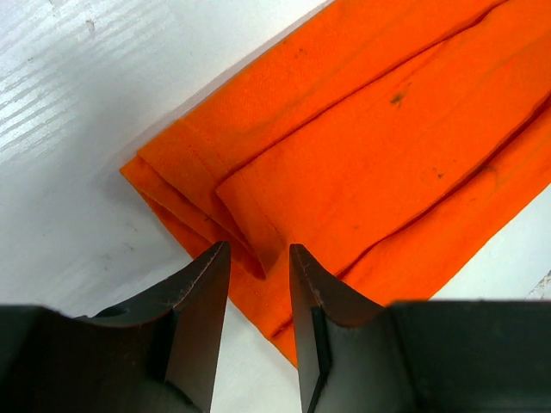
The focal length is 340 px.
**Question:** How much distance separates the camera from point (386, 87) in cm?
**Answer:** 17.2

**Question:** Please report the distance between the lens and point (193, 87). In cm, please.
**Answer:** 13.8

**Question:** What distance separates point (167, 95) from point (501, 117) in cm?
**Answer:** 21.6

